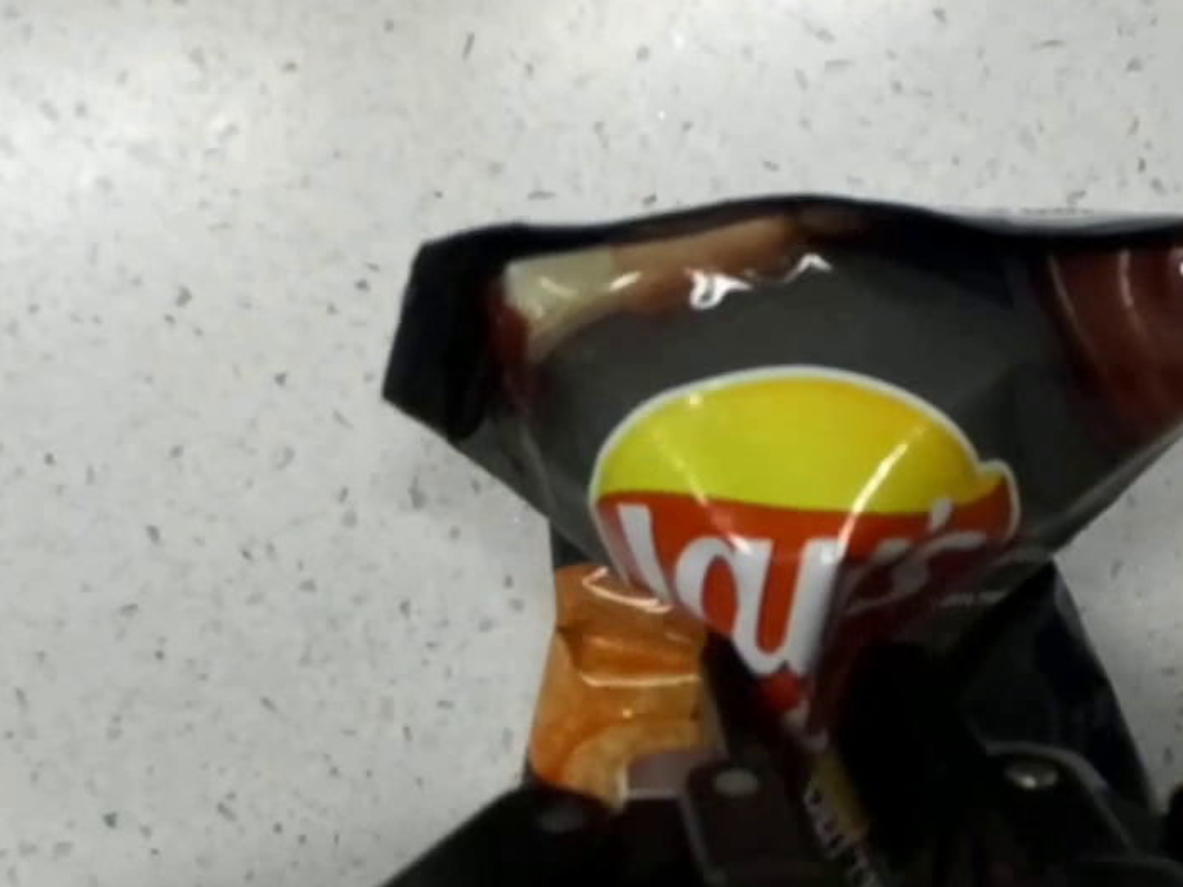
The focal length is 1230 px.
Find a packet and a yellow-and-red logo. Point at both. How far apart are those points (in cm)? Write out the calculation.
Packet: at (810, 398), depth ≈ 13.4 cm
Yellow-and-red logo: at (803, 502), depth ≈ 13.3 cm
Difference in the image plane ≈ 1.2 cm
Depth difference = 13.4 - 13.3 = 0.1 cm
Straight-line distance = sqrt(difference in the image plane^2 + depth difference^2) = sqrt(1.2^2 + 0.1^2) = 1.2 cm
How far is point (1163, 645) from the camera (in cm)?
21.7
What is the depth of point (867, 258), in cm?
13.7
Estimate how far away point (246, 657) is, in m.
0.221
